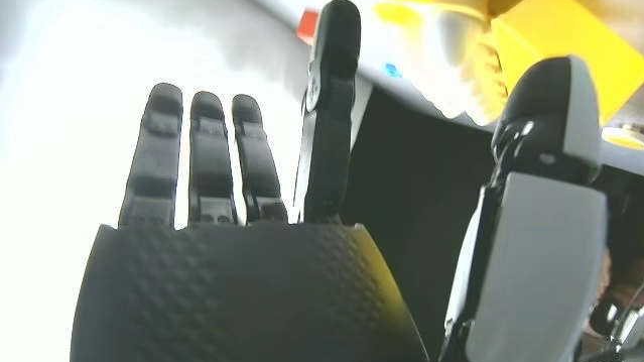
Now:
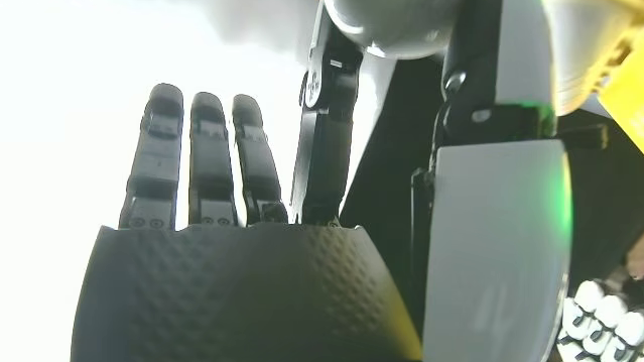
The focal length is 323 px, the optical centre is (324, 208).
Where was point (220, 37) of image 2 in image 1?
[223, 65]
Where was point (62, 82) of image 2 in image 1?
[101, 83]
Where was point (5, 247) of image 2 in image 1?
[29, 214]
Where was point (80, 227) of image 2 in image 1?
[94, 205]
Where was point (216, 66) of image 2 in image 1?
[218, 86]
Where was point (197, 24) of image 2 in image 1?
[206, 53]
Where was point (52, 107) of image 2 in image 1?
[90, 101]
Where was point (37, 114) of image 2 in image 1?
[78, 105]
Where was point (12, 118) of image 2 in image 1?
[58, 105]
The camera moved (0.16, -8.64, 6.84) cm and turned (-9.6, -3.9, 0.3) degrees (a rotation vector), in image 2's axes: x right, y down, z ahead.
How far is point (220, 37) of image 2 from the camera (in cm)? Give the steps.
In image 1: (223, 65)
Lens distortion: small
Without the rotation = (223, 65) rotated by (9.6, 3.9, -0.3) degrees = (237, -1)
Parallax in y = -1 − 37 = -38 px
Pixels from centre = -1 − 208 = -209 px
Depth = (focal length × move down − pixels from centre × move ahead) / parallax = (323 × (-8.64) − (-209) × 6.84) / (-38) = (-2790.72 − (-1429.56)) / (-38) = -1361.16 / (-38) = 35.8 cm
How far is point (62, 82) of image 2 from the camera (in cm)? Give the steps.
In image 1: (101, 83)
Lens distortion: too large to triangulate
Estimated depth ≈ 26.9 cm
